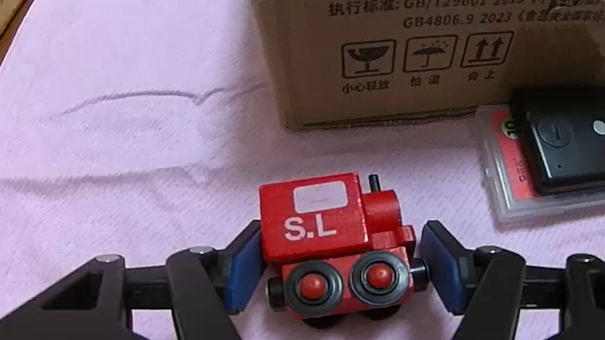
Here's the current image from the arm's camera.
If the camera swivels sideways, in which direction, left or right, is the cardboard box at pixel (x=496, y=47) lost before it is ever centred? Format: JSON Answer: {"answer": "left"}
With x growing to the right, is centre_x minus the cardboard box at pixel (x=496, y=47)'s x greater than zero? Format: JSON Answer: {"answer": "no"}
